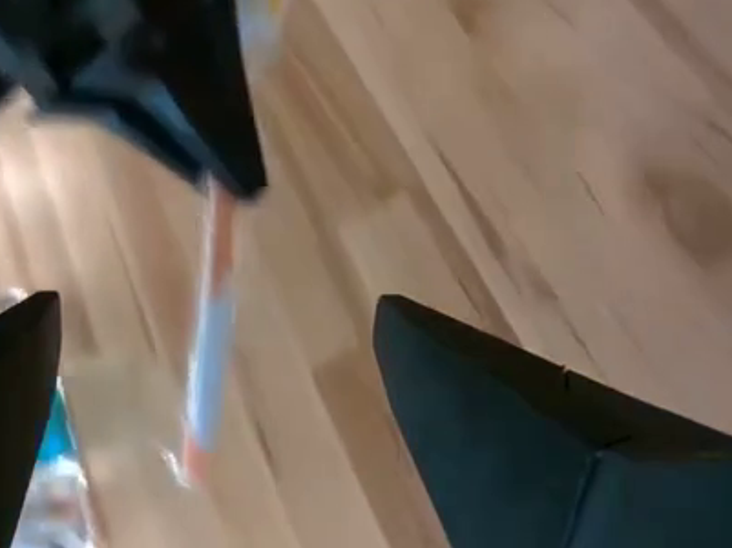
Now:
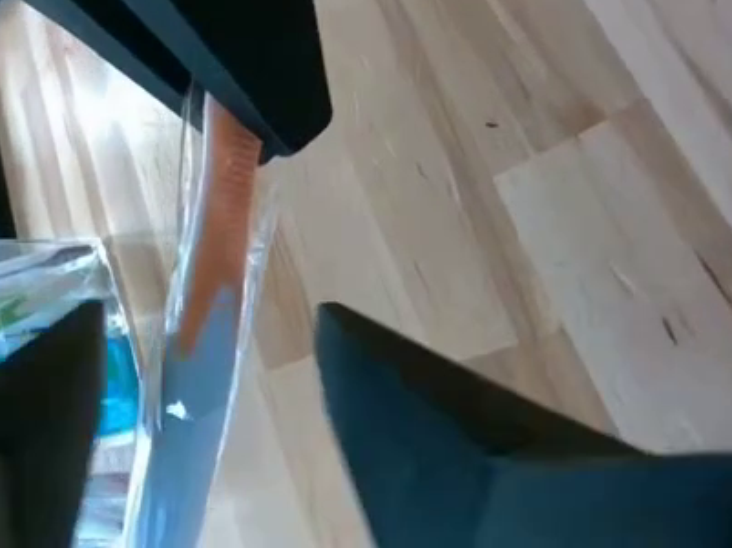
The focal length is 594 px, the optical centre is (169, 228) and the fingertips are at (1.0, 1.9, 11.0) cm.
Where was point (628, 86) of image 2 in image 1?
[411, 169]
